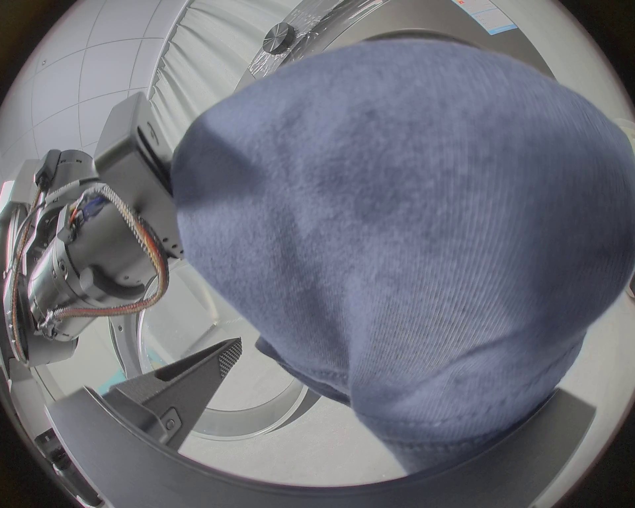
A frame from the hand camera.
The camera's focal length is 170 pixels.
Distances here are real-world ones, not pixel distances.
<question>Kindly provide the distance between the spot at pixel (269, 377) and the spot at pixel (285, 401). A rough figure will do.</question>
<answer>2in.</answer>
<question>Kindly provide the distance between the spot at pixel (286, 404) and the spot at pixel (255, 375). A rough figure will do.</question>
<answer>3in.</answer>
<question>What depth does the camera see the spot at pixel (286, 404) at? A rough figure will do.</question>
<answer>10in.</answer>
<question>Distance of the spot at pixel (269, 377) from the lens? A rough figure will do.</question>
<answer>11in.</answer>
<question>Please report the distance between the lens and the spot at pixel (255, 375). A rough figure will do.</question>
<answer>10in.</answer>
